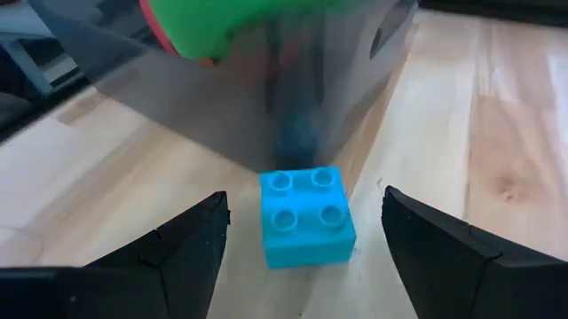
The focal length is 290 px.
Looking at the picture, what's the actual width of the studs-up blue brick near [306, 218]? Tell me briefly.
About 1.2 inches.
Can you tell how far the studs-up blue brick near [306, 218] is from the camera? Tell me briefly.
About 3.9 inches from the camera.
